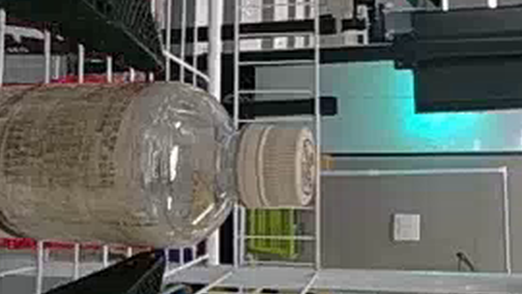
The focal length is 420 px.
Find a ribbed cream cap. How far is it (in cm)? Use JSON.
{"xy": [275, 151], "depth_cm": 14.3}
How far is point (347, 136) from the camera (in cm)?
213.6
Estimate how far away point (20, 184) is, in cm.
14.1
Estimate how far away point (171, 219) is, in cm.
14.2
